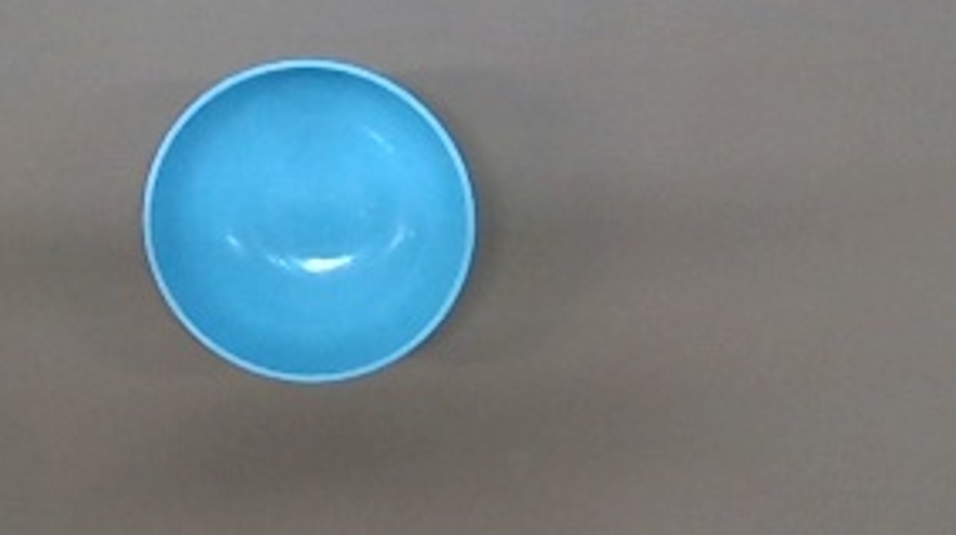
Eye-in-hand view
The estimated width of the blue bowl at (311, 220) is 0.134 meters.
